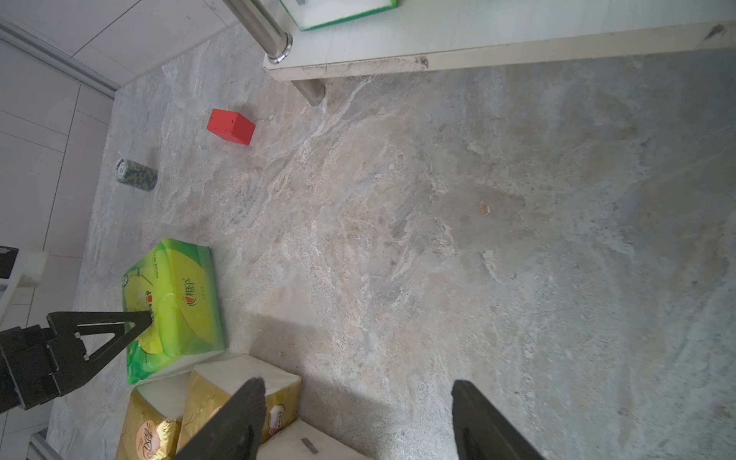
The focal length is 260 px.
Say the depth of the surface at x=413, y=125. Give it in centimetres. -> Approximately 25 centimetres.
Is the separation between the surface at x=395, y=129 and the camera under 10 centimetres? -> No
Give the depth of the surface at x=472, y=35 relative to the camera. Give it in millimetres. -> I'd estimate 171 millimetres.
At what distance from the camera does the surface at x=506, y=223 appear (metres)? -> About 0.20 metres.
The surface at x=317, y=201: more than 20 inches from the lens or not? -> No
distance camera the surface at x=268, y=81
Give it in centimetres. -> 37 centimetres from the camera.
